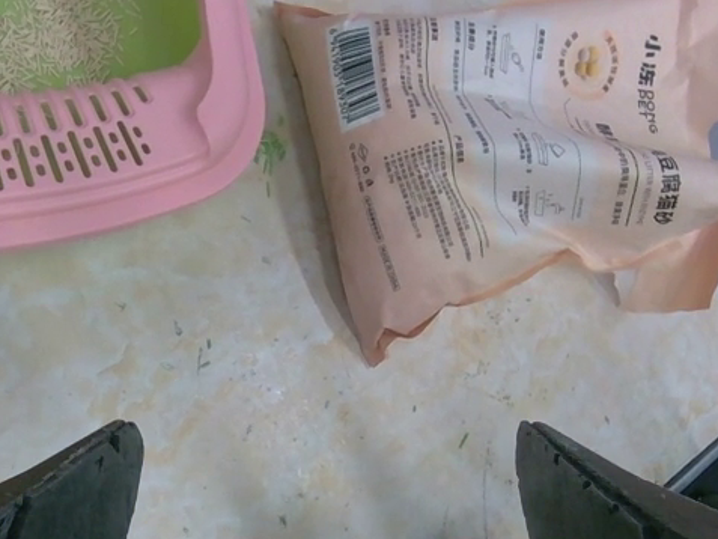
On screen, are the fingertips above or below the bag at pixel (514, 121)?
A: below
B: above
A

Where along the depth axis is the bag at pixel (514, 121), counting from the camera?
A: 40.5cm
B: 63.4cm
A

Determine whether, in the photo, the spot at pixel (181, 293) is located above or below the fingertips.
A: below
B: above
B

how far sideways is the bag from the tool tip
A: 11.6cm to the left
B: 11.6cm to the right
B

